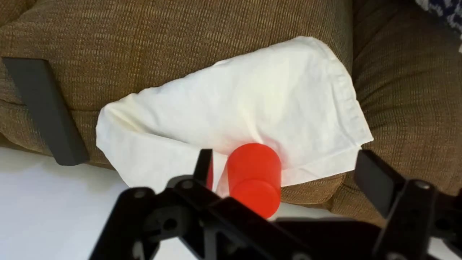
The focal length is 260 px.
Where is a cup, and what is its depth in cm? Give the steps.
Position in the image: (254, 166)
Edge pixels: (228, 180), (280, 180)
Apparent size = 280 - 228 = 52 px
True size ≈ 6.4 cm
Depth = focal length · true size / apparent size = 260 · 6.4 / 52 = 32.0 cm
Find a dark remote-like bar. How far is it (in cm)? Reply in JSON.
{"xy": [47, 108], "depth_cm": 34.4}
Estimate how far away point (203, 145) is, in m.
0.359
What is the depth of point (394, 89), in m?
0.438
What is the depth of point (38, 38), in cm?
33.7
